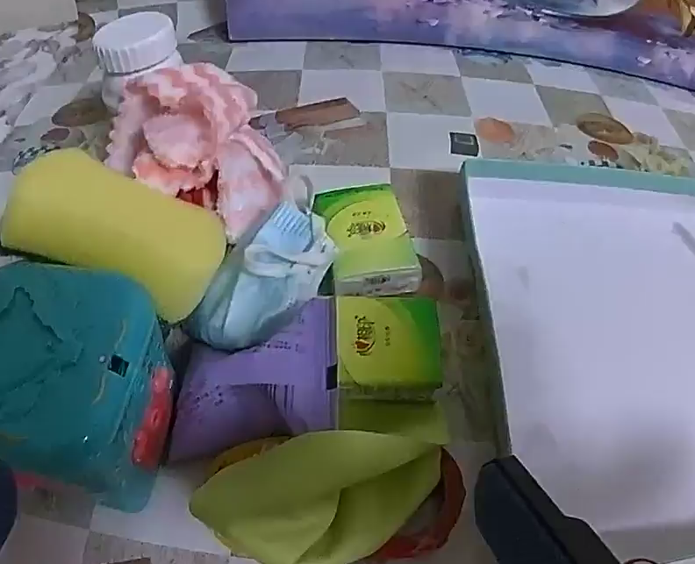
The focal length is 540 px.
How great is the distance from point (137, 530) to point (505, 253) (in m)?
0.24

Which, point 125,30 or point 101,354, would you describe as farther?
point 125,30

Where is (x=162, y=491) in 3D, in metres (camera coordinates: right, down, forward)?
(-0.080, 0.095, 0.218)

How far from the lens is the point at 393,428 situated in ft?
0.76

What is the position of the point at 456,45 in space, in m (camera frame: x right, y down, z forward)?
(0.107, -0.215, 0.455)

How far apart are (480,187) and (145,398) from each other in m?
0.23

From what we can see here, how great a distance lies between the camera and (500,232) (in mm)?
314

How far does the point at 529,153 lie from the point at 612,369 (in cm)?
17.2

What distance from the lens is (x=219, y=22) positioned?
19.16 inches

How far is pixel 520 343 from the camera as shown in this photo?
269 millimetres

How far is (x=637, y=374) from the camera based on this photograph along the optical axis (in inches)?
10.23

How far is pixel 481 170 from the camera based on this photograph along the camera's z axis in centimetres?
31.6

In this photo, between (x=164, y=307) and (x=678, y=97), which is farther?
(x=678, y=97)

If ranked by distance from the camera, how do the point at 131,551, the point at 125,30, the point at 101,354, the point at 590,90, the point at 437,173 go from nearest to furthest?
the point at 101,354
the point at 131,551
the point at 125,30
the point at 437,173
the point at 590,90

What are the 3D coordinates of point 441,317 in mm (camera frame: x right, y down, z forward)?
(50, 18, 282)

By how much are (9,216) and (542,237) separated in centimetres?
28.5

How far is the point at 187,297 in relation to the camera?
214mm

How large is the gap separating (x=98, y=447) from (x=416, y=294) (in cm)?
18.7

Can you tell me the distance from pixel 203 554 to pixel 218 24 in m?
0.48

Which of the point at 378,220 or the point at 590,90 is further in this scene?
the point at 590,90

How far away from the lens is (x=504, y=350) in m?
0.27

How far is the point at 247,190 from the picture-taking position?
0.28 m

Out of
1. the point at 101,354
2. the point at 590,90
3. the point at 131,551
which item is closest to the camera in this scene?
the point at 101,354
